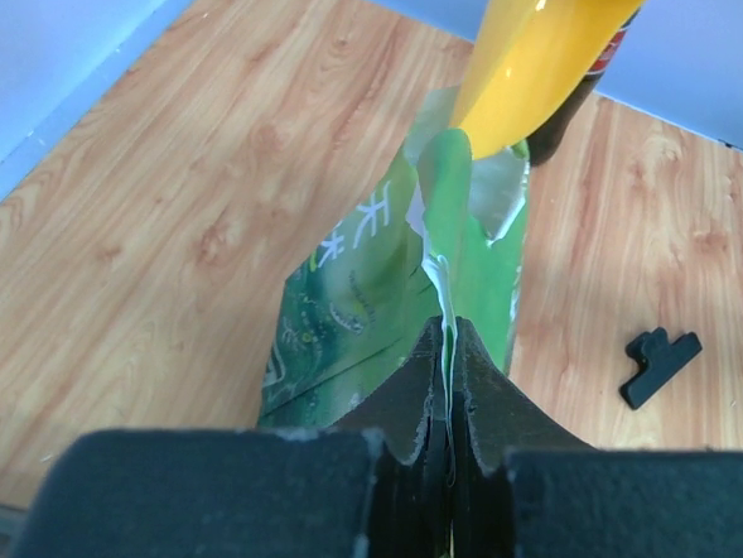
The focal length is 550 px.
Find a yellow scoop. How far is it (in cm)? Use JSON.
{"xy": [564, 1], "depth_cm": 19.5}
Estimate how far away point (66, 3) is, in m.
0.448
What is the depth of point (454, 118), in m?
0.215
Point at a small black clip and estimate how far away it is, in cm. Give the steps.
Pixel: (661, 356)
Edges: (635, 339), (669, 378)
Size in the image = sqrt((669 - 635)^2 + (378 - 339)^2) = 52 px
True size: about 4.4 cm
Distance = focal length * true size / size in the image = 550 * 4.4 / 52 = 46.5 cm
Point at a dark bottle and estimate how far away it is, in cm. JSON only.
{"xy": [543, 147], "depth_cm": 54.5}
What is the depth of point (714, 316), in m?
0.525
